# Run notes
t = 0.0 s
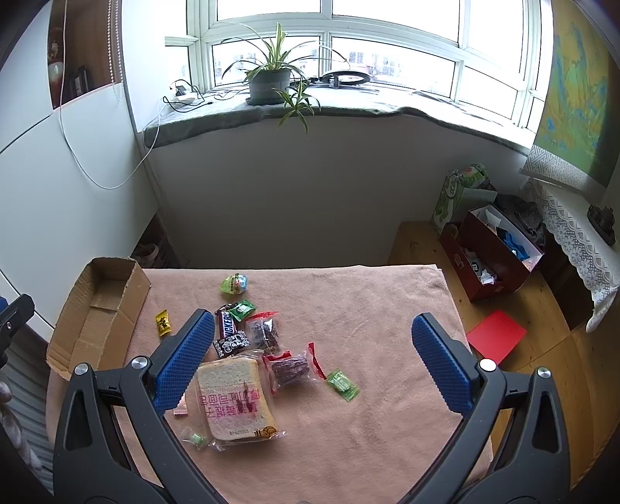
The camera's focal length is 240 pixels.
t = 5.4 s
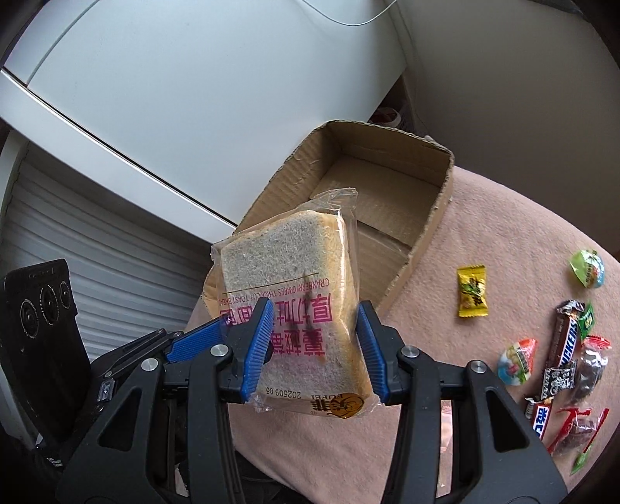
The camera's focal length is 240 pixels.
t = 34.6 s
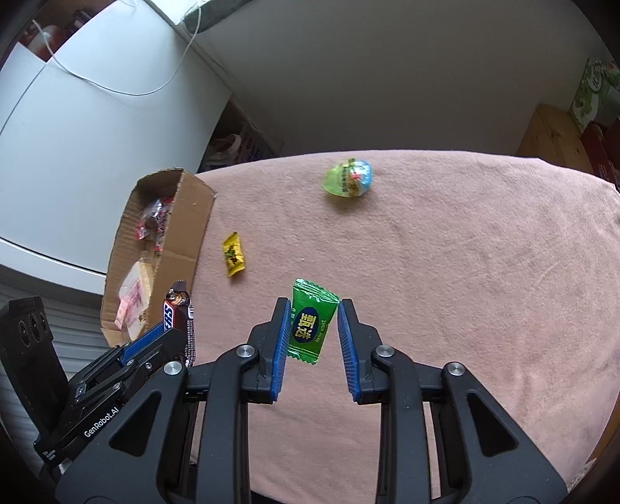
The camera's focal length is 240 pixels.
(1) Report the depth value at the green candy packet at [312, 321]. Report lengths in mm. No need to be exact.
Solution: 122
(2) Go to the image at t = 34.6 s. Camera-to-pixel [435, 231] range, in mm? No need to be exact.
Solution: 188
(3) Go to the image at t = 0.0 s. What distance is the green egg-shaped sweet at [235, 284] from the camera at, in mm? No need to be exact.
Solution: 380
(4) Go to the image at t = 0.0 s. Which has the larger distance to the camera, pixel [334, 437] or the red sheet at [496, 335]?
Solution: red sheet at [496, 335]
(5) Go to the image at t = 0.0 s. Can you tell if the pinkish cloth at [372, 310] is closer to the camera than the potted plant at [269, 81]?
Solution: Yes
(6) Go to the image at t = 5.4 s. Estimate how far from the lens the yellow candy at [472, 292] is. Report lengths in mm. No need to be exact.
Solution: 174
